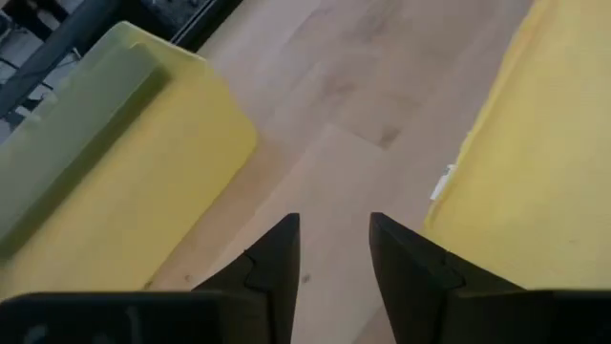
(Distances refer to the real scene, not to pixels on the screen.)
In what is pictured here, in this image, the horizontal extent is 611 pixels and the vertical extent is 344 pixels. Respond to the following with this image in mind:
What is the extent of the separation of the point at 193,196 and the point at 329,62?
13.9cm

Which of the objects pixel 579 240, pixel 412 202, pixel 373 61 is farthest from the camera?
pixel 373 61

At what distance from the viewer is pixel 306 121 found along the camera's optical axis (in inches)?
8.52

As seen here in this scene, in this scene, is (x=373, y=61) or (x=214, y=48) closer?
(x=373, y=61)

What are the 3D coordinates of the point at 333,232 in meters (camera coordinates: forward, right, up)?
(0.169, 0.014, -0.031)

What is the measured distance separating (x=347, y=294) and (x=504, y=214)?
0.267ft

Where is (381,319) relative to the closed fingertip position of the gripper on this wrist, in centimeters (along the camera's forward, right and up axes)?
(3.0, 2.3, -4.6)

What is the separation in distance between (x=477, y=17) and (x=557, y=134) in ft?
0.311

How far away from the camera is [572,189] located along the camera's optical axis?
0.130m

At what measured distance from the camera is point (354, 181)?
17.8 centimetres

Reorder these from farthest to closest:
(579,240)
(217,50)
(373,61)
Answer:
(217,50)
(373,61)
(579,240)

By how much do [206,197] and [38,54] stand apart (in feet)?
8.147

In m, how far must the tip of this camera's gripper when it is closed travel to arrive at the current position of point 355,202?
0.065

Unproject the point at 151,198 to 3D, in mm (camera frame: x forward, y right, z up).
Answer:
(182, -93, -13)

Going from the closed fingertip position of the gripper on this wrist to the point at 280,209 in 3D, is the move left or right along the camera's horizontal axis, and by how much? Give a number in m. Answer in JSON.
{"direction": "left", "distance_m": 0.027}

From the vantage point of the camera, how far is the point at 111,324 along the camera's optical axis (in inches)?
1.40

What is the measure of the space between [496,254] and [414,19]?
0.167 metres

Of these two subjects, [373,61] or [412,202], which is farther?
[373,61]

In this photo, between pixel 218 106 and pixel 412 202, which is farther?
pixel 218 106

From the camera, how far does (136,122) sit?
1.039 feet

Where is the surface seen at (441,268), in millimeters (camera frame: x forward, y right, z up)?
(67, 29, -20)

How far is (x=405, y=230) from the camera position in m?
0.090

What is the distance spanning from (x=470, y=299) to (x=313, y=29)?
0.257 m

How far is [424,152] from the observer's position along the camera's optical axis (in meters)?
0.168

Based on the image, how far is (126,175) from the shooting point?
285mm

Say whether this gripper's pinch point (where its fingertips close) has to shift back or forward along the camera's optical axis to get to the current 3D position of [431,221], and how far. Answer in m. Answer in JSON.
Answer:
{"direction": "forward", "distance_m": 0.038}

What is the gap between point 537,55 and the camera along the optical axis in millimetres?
164
